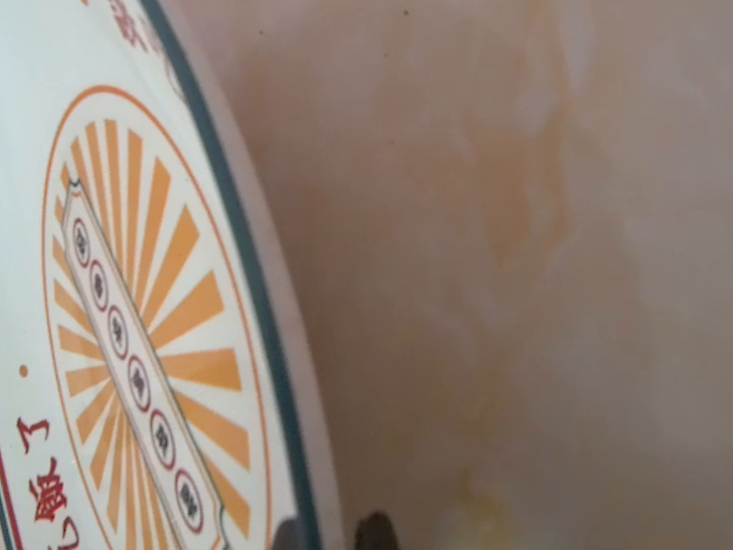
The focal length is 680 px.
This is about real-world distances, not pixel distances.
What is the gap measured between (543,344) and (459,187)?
0.03 meters

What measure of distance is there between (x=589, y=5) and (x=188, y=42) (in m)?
0.05

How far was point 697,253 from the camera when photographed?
84mm

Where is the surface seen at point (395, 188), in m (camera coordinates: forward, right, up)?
(0.116, 0.005, 0.014)

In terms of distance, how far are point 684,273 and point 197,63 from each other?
0.06 metres

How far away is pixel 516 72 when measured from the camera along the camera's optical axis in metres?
0.10

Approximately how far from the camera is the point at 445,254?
10.9 cm

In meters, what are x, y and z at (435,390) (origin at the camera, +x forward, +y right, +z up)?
(0.113, 0.011, -0.017)

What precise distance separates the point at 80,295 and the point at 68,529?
0.222 feet

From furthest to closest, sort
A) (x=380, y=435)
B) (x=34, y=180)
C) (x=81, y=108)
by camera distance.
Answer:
1. (x=34, y=180)
2. (x=81, y=108)
3. (x=380, y=435)

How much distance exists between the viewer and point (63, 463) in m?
0.20

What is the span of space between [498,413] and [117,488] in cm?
11.5

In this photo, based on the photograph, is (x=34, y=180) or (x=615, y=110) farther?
(x=34, y=180)

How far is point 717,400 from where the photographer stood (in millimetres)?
84

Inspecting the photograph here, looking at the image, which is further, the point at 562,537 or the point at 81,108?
the point at 81,108

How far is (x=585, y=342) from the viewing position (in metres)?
0.09

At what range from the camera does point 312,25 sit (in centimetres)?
13.0

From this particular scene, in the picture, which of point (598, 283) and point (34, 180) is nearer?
point (598, 283)

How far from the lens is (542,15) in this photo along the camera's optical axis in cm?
9.4

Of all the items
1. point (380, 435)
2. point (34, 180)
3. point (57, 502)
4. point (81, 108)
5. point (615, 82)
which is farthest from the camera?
point (57, 502)

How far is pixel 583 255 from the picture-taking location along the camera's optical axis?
3.66 inches

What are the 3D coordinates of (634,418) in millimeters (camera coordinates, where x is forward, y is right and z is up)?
(91, 34, -16)

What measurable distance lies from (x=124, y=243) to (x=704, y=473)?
0.393ft
